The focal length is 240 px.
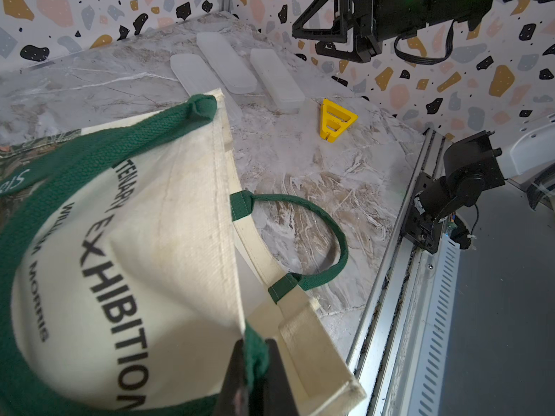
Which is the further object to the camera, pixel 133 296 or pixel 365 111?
pixel 365 111

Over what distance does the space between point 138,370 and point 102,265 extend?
5.2 centimetres

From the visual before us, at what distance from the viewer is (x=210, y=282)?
100 mm

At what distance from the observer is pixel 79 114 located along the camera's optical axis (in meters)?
0.40

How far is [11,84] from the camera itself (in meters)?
0.38

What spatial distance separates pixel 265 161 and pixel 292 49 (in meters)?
0.49

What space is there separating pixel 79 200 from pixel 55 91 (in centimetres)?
41.6

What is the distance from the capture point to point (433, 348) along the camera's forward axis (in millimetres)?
374

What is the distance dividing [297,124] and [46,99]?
0.48 m

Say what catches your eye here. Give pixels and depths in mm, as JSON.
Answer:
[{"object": "green strap", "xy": [144, 130], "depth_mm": 156}, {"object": "yellow triangle", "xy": [334, 118], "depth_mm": 596}]

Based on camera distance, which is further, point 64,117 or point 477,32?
point 477,32

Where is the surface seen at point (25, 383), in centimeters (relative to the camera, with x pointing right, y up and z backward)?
(-11.9, -7.7, -10.1)

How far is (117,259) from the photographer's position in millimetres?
115

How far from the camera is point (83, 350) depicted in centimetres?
10.3

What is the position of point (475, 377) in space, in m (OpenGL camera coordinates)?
(0.293, -0.237, -0.370)

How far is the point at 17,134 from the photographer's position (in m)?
0.34

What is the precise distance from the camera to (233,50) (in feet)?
2.12

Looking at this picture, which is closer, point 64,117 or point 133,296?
point 133,296
